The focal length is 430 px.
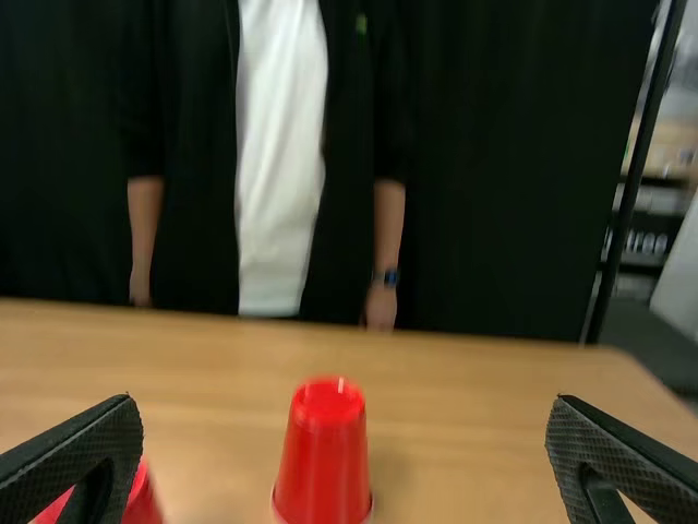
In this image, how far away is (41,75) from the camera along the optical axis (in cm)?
71.6

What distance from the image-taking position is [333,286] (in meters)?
0.755

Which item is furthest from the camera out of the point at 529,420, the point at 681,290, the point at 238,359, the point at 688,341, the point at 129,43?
the point at 681,290

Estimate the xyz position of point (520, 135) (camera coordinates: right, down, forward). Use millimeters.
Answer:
(285, -205, 672)

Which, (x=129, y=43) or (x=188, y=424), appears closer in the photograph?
(x=188, y=424)

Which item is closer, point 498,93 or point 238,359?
point 238,359

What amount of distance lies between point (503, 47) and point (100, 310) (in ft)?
2.560

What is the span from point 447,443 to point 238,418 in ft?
0.798

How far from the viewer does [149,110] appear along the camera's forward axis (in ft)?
2.330

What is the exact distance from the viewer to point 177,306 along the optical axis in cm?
77.6

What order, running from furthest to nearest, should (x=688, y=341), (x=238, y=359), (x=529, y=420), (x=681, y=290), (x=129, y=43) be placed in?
(x=681, y=290), (x=688, y=341), (x=129, y=43), (x=238, y=359), (x=529, y=420)

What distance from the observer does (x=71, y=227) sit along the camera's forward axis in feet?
2.585

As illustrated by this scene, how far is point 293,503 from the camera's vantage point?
0.359 metres

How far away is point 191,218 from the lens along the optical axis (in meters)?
0.720

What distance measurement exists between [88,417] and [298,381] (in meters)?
0.507

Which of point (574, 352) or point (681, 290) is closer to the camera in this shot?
point (574, 352)

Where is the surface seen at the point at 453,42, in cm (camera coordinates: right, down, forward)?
(17.2, -34.5, 65.2)

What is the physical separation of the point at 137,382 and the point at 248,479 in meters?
0.223

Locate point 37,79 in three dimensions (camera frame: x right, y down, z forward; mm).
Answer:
(-523, -318, 719)

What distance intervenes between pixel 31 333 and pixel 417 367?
58.5cm

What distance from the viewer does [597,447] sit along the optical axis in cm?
7.6

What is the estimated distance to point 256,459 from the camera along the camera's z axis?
17.31 inches

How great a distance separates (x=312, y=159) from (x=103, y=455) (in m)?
0.649
